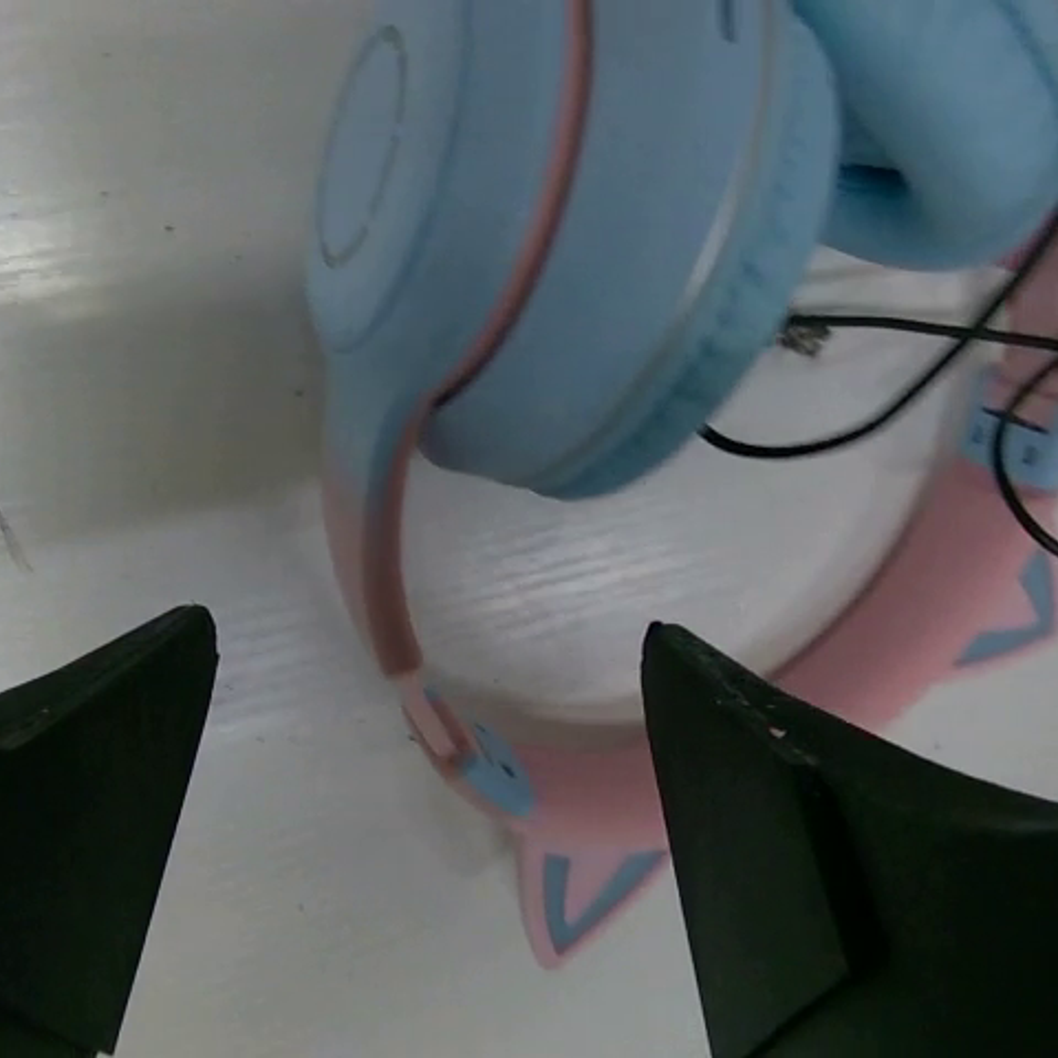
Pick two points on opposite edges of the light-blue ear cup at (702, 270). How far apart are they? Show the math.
Physical size ≈ 3.1 cm
Opposite edges: (567, 216), (788, 305)
Size in the image = √((788 − 567)² + (305 − 216)²) = 238 px
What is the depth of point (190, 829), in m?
0.20
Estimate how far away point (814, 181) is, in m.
0.11
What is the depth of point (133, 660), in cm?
11.7
